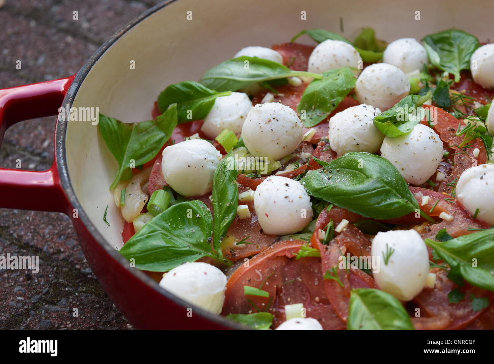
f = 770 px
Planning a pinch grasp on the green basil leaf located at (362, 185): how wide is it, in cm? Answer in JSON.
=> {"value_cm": 2.7}
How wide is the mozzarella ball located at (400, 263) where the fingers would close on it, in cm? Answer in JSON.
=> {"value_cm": 2.3}
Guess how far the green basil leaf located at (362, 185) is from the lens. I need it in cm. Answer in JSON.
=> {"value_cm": 33.7}
